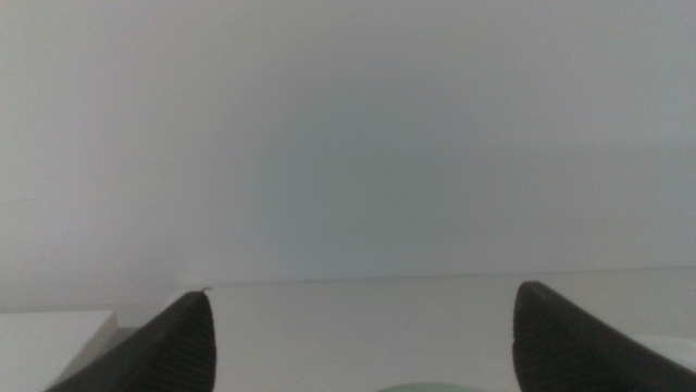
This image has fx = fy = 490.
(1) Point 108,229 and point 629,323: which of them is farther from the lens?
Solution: point 108,229
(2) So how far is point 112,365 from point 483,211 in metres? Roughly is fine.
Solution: 0.59 m
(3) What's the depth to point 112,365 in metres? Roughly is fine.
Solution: 0.08 m
